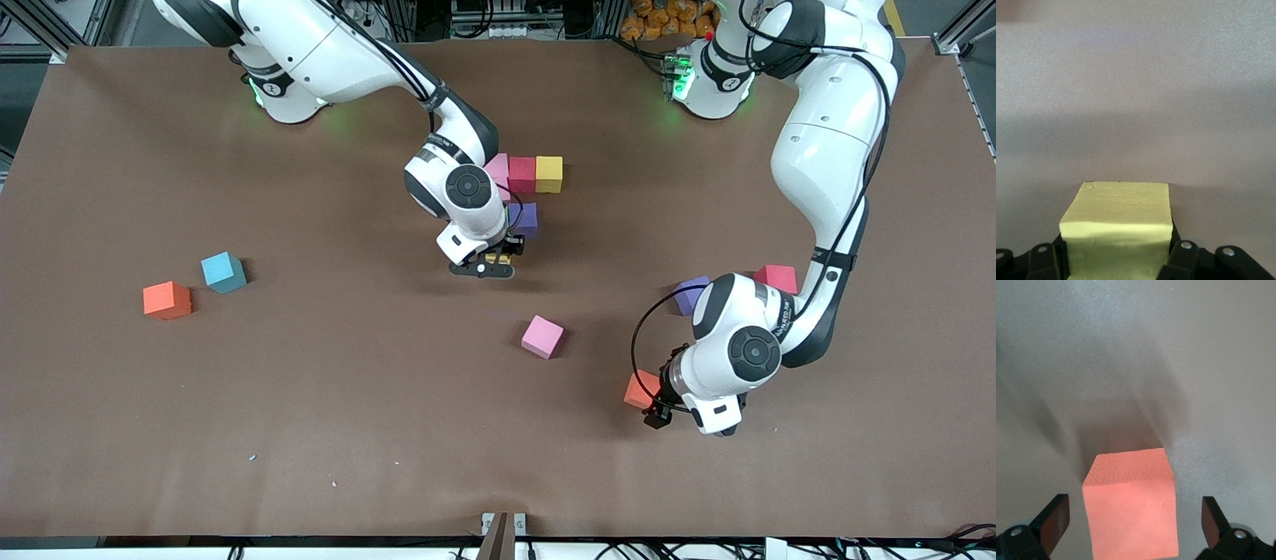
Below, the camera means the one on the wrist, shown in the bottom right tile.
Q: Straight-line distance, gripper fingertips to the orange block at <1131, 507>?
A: about 1.9 centimeters
